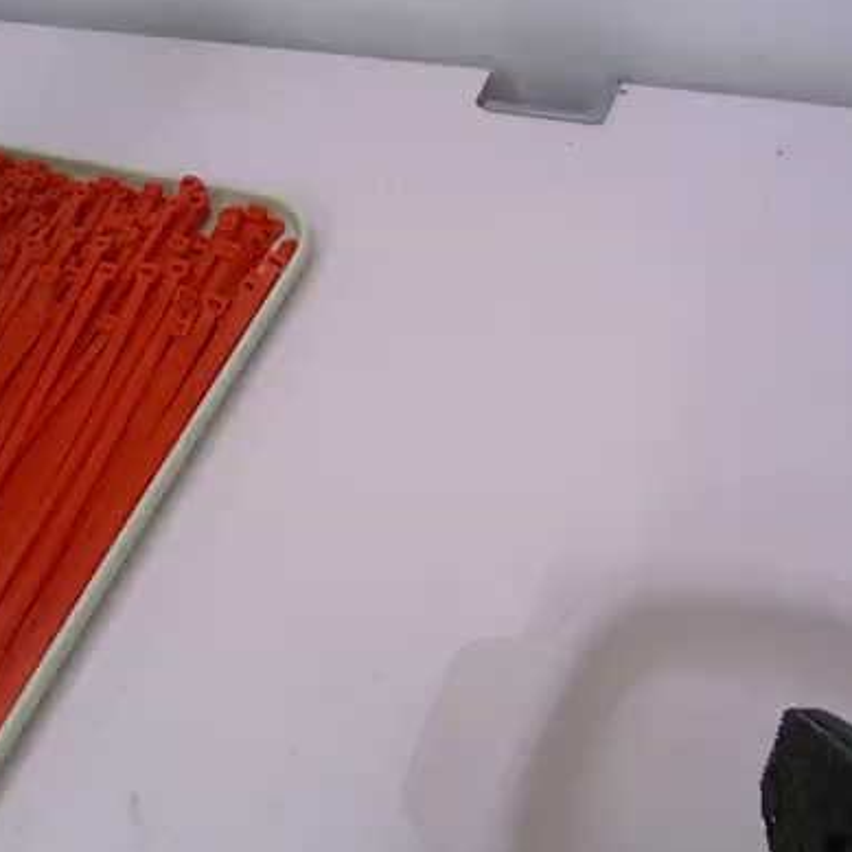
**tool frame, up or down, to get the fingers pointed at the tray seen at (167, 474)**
down

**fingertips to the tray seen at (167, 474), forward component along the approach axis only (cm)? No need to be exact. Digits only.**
22

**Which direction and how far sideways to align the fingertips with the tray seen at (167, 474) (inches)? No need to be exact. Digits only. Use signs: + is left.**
3

